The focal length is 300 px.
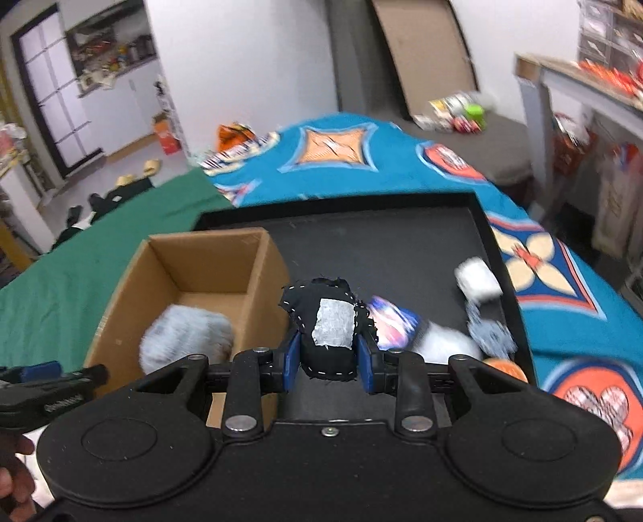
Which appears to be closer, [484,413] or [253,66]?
[484,413]

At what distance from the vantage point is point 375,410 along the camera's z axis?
247 millimetres

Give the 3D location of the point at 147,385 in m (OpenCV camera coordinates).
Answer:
(-0.053, 0.035, 0.070)

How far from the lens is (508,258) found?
1.093 ft

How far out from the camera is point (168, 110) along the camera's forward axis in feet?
4.73

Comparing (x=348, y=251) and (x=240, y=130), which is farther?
(x=240, y=130)

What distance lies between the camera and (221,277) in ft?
1.06

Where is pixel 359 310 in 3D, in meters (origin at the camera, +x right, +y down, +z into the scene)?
(0.013, 0.020, 0.130)

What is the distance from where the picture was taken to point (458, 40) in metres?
0.71

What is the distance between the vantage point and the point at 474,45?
69.6cm

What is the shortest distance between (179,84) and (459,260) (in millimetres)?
1520

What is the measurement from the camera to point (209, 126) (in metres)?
1.39

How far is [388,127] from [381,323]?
50.1 cm

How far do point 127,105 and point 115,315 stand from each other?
8.486ft

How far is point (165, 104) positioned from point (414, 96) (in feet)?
4.85

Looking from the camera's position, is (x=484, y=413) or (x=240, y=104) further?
(x=240, y=104)

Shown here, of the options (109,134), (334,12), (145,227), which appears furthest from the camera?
(109,134)

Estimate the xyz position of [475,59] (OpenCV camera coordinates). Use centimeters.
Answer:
(47.6, -67.1, 72.6)

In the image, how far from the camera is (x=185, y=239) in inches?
11.21

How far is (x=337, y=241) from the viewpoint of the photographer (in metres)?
0.39

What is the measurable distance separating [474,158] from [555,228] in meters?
0.31

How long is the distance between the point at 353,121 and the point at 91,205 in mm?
1833

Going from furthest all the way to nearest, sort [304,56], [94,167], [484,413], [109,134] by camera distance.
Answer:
[94,167], [109,134], [304,56], [484,413]
